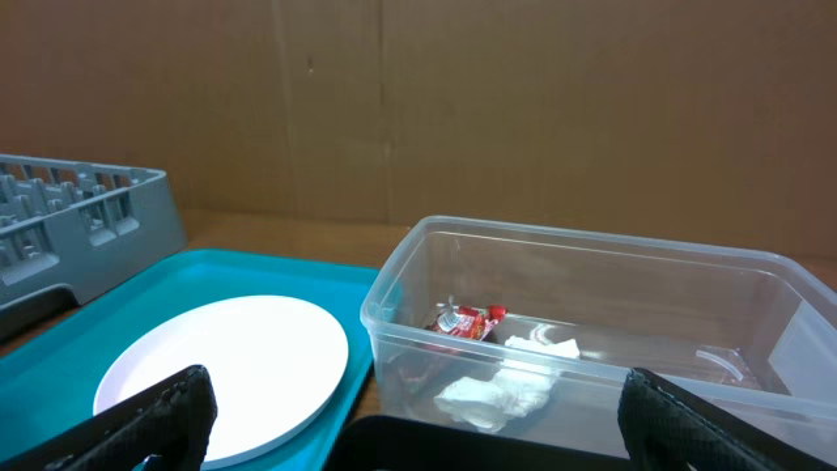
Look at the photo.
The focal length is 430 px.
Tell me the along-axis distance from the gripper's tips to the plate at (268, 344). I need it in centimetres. 23 cm
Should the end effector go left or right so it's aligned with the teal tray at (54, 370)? Left
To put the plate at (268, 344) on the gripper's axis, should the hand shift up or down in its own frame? Down
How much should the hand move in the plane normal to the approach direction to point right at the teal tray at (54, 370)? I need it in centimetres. 31 cm to the left, then 18 cm down
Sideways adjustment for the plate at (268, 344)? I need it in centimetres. 13 cm to the left
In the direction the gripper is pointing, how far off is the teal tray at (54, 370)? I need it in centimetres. 20 cm
